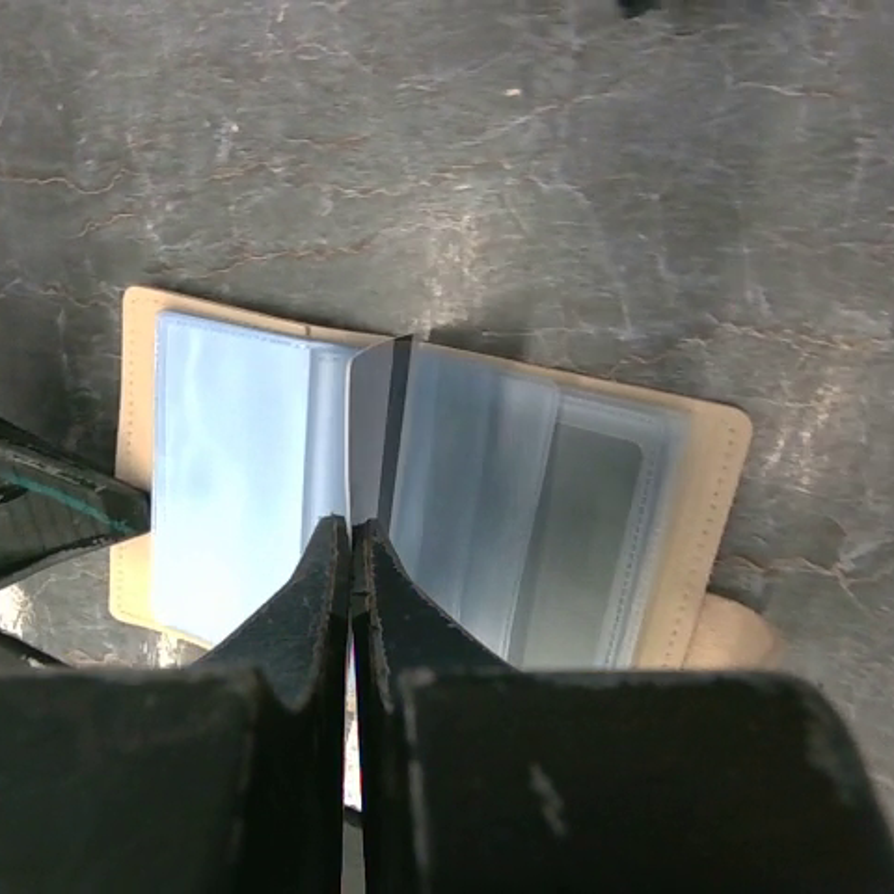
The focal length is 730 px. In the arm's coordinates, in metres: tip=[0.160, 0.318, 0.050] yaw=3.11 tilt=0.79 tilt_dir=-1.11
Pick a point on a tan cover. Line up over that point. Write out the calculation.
Tan cover: pixel (721, 429)
Where the gripper would land: (412, 492)
Offset right in the image ≈ 0.068 m
Offset up in the image ≈ 0.020 m
Image right, in the arm's axes = (cos(yaw), sin(yaw)) = (cos(3.11), sin(3.11)) = (-1.000, 0.032)
Image up, in the arm's axes = (-sin(yaw), cos(yaw)) = (-0.032, -1.000)
Move = offset right · image right + offset up · image up = 0.068 · (-1.000, 0.032) + 0.020 · (-0.032, -1.000) = (-0.069, -0.018) m
Target = tip + move = (0.160, 0.318) + (-0.069, -0.018) = (0.091, 0.300) m
Distance to move = √((-0.069)² + (-0.018)²) = 0.071 m
Lined up before the move (within 0.02 m)? 0.071 ≥ 0.02, so no
